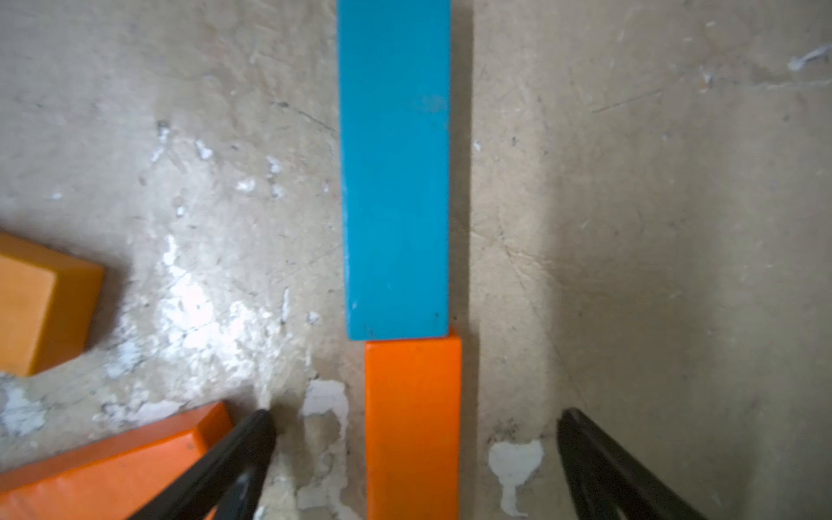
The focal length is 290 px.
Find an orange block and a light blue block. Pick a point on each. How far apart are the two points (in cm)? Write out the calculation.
Orange block: at (411, 369), depth ≈ 8.5 cm
Light blue block: at (394, 35), depth ≈ 7.4 cm
Gap in the image plane ≈ 8.3 cm
Depth gap = 8.5 - 7.4 = 1.1 cm
Straight-line distance = √(gap in the image plane² + depth gap²) = √(8.3² + 1.1²) = 8.4 cm
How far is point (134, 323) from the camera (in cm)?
9.1
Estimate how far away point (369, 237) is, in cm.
7.9
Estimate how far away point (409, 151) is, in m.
0.078
